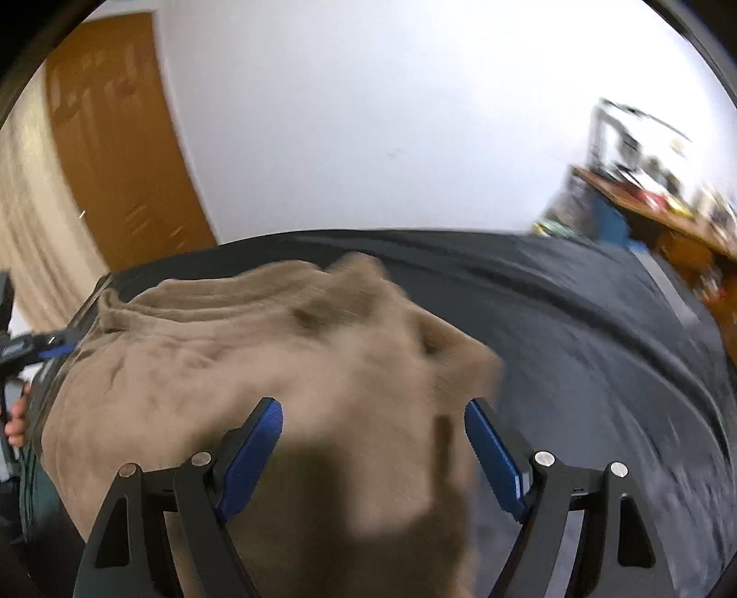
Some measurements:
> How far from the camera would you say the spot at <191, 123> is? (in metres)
1.126
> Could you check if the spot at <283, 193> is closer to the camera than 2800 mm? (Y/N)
Y
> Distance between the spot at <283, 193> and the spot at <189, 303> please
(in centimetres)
149.3
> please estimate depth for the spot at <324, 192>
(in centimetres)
149.7
